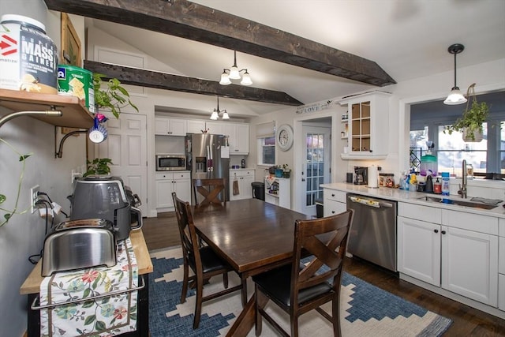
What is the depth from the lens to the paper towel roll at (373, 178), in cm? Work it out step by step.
Edge pixels: (373, 165), (373, 188)
True span across the view ≈ 30.5 cm
Span in the image = 188 − 165 = 23 px
Focal length ≈ 250 px
Depth = focal length × true span ÷ span in the image = 250 × 30.5 ÷ 23 = 331.5 cm
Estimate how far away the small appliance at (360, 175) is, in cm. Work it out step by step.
Edge pixels: (360, 166), (360, 184)
True span across the view ≈ 26.4 cm
Span in the image = 184 − 166 = 18 px
Depth = focal length × true span ÷ span in the image = 250 × 26.4 ÷ 18 = 366.7 cm
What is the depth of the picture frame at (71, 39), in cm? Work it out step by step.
Edge pixels: (67, 13), (67, 63)
True span across the view ≈ 34.9 cm
Span in the image = 63 − 13 = 50 px
Depth = focal length × true span ÷ span in the image = 250 × 34.9 ÷ 50 = 174.5 cm
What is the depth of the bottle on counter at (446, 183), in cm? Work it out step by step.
Edge pixels: (445, 171), (445, 195)
True span across the view ≈ 26.5 cm
Span in the image = 195 − 171 = 24 px
Depth = focal length × true span ÷ span in the image = 250 × 26.5 ÷ 24 = 276.0 cm
